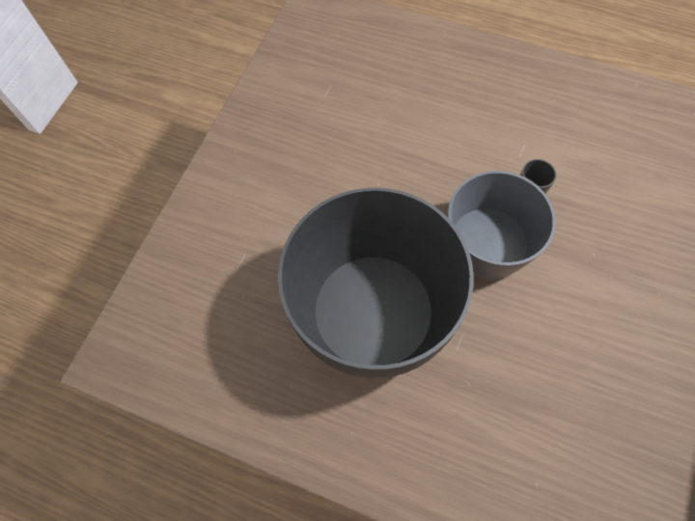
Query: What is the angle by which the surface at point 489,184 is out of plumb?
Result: 8 deg
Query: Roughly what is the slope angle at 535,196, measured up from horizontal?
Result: 83 deg
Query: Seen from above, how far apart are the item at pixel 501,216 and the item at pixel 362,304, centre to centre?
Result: 8.7 inches
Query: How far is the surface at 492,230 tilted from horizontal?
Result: 0 deg
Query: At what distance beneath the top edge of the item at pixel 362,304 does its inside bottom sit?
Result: 6.2 inches
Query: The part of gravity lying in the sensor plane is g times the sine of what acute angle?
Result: 23 deg
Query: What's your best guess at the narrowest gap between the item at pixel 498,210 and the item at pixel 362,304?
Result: 0.9 inches
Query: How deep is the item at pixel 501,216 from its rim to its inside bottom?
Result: 3.5 inches
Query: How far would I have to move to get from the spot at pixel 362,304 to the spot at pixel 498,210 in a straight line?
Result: 11.0 inches
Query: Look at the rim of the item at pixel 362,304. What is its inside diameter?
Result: 9.5 inches
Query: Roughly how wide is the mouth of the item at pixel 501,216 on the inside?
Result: 5.8 inches
